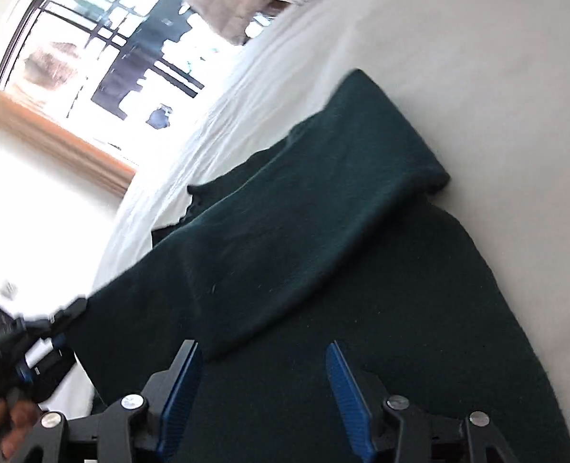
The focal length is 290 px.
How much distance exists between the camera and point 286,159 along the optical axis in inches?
9.38

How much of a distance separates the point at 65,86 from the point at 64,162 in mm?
991

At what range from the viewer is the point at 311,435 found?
115mm

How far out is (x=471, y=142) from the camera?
0.485 ft

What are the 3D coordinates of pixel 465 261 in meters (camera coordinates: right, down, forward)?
(0.085, 0.011, 0.119)

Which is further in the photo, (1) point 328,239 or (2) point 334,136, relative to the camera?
(2) point 334,136

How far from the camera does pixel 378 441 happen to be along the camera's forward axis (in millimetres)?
58

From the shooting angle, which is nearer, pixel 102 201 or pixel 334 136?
pixel 334 136

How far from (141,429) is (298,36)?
28.70 inches

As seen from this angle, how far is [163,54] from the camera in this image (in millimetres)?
1922

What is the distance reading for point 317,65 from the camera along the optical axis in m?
0.391

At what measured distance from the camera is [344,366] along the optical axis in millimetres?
92

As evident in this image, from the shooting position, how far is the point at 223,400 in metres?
0.156

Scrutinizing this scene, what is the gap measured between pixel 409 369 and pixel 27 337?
0.885 ft

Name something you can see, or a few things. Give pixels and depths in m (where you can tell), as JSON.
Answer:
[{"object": "window", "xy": [109, 35]}, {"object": "sweater", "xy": [357, 321], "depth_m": 0.138}]

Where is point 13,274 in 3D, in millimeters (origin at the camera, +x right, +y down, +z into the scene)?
(-1485, 177, 1077)

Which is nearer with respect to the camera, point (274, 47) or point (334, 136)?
point (334, 136)

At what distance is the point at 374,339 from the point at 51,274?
1848 mm
